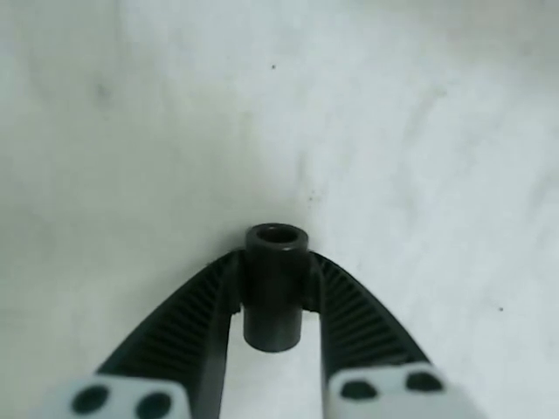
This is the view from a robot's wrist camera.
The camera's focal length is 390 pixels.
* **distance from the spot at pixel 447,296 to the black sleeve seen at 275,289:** 6cm
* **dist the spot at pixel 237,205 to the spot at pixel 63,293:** 6cm
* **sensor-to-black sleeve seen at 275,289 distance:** 12cm
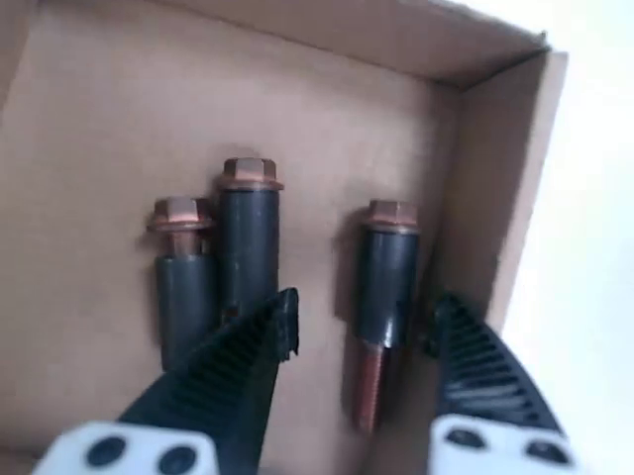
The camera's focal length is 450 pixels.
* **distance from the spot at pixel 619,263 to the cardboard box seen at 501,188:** 8cm
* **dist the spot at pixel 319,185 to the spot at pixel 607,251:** 11cm
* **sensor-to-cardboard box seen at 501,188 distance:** 13cm
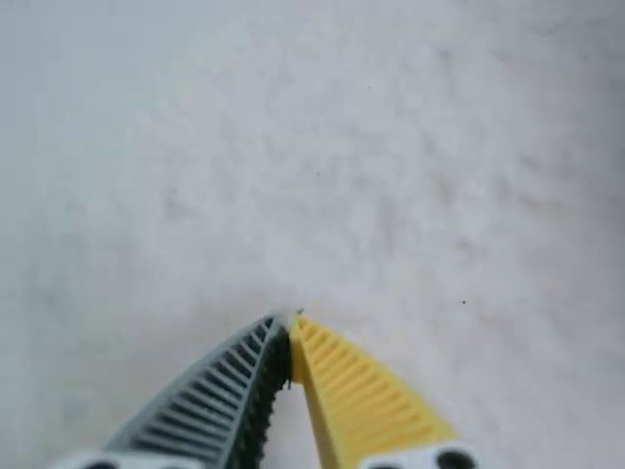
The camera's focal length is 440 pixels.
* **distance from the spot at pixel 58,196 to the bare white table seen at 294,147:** 11cm
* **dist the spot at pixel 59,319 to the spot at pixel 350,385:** 14cm
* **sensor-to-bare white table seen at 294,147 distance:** 19cm
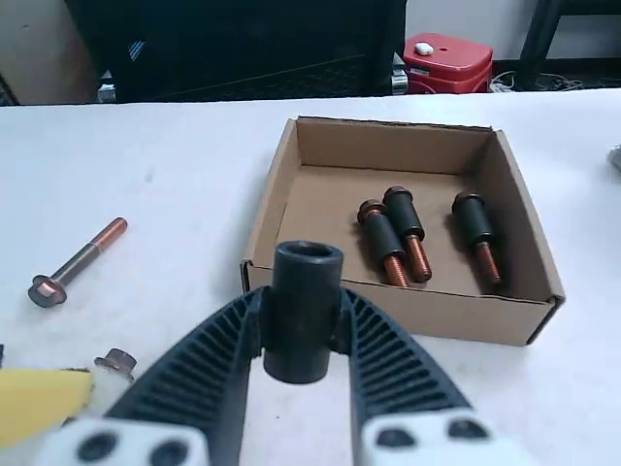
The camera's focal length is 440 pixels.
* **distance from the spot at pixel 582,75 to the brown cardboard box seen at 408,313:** 222cm
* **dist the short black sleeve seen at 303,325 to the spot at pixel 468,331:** 14cm
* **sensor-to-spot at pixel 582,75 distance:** 197cm
